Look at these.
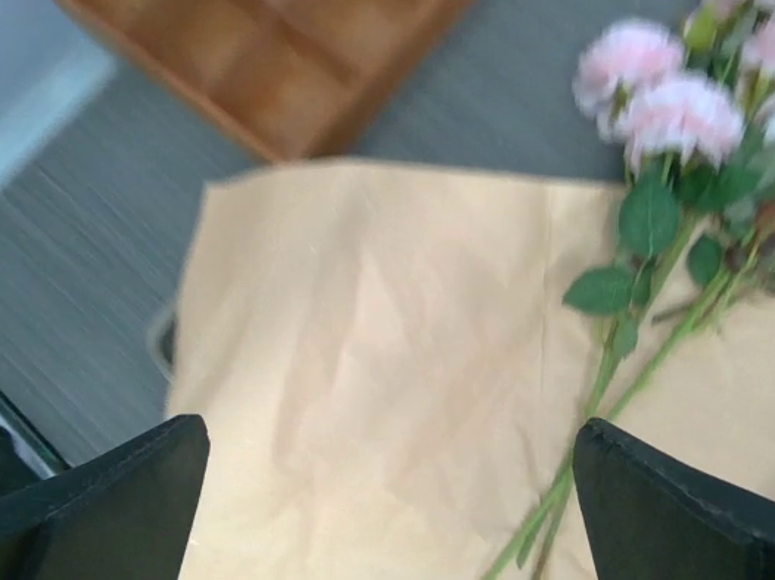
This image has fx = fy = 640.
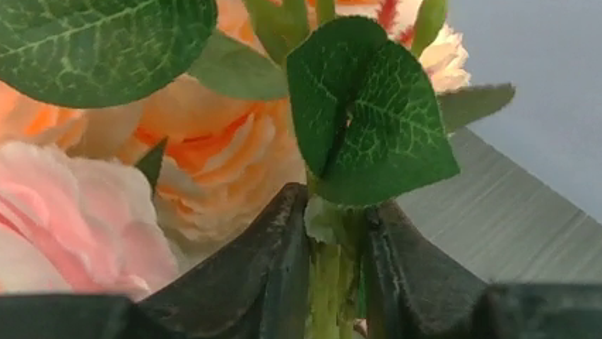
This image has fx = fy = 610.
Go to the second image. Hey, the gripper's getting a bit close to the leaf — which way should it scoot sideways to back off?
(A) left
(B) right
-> B
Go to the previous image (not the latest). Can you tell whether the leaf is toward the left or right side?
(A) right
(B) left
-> A
